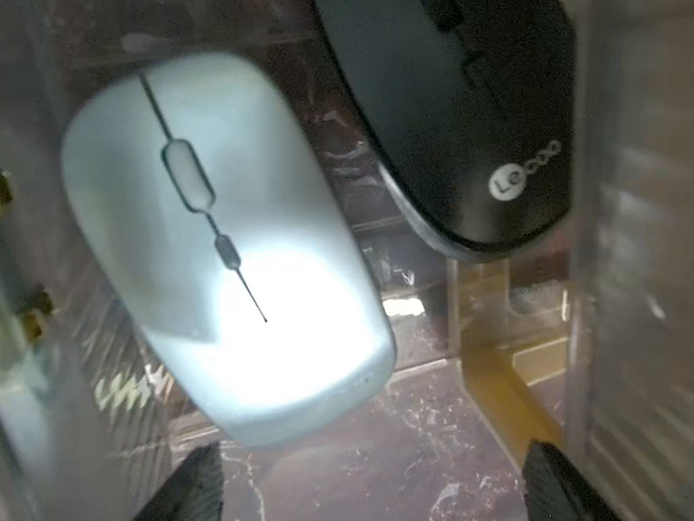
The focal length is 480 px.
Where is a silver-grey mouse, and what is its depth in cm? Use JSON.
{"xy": [206, 210], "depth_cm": 10.7}
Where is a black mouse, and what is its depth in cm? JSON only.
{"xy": [446, 27], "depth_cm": 11.7}
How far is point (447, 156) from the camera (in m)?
0.121
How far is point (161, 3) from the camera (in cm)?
12.5
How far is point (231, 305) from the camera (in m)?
0.113
